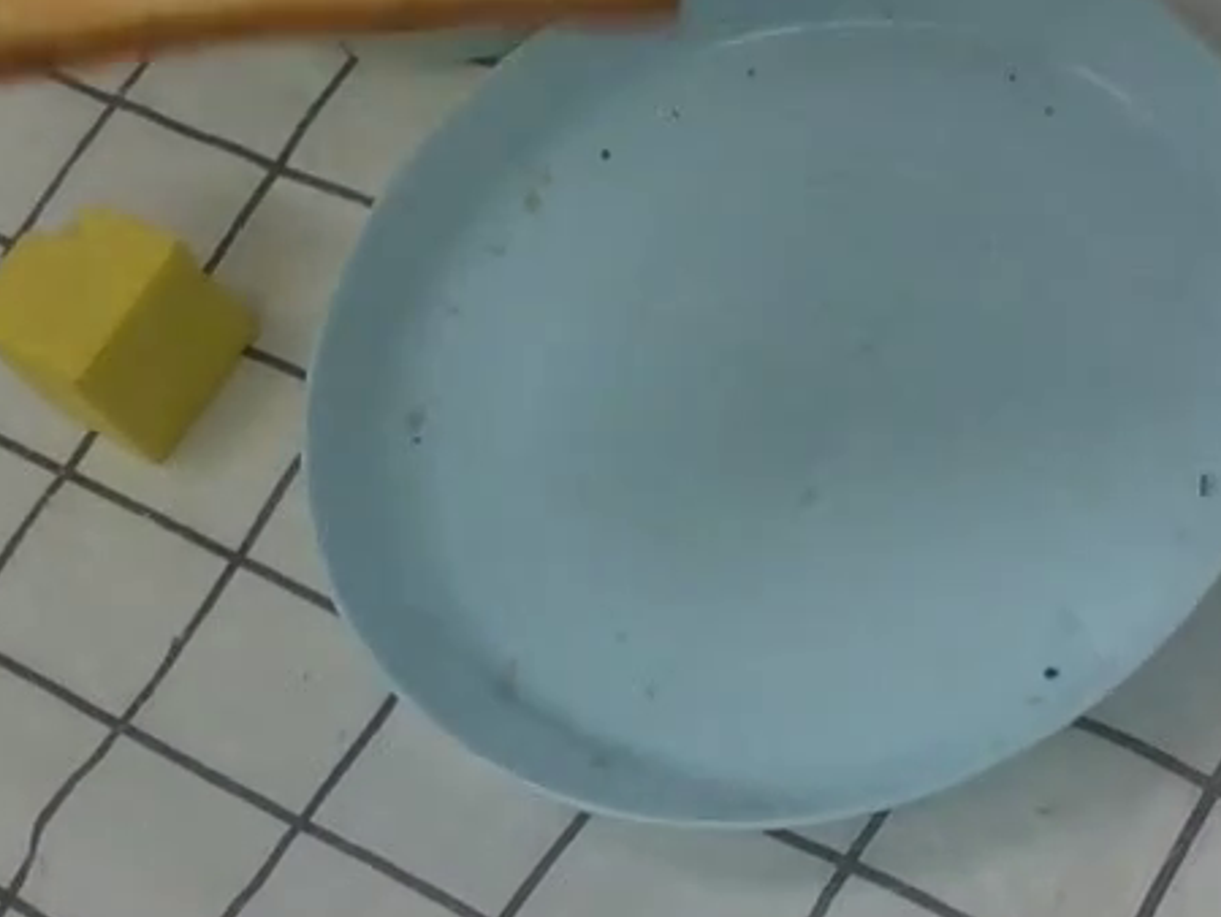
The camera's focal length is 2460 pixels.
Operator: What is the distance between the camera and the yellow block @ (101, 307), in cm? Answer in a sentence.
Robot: The yellow block @ (101, 307) appears at a camera distance of 48.3 centimeters.
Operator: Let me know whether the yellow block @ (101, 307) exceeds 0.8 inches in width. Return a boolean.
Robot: True
